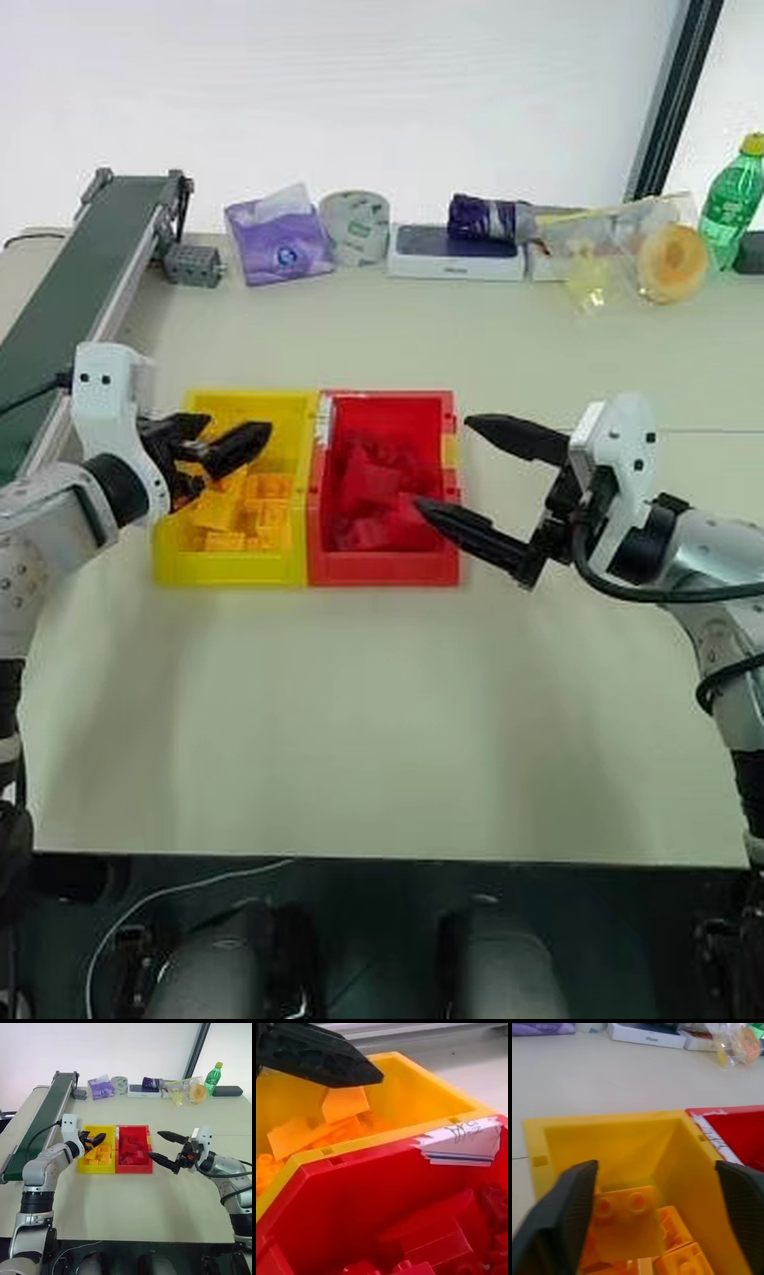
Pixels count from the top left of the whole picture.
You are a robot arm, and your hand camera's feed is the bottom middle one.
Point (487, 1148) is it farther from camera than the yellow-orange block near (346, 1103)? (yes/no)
no
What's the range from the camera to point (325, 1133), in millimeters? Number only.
309
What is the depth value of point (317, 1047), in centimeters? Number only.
27.0
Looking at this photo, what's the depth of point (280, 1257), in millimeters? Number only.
193
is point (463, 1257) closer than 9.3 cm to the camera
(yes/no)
no
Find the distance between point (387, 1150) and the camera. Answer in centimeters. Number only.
23.3
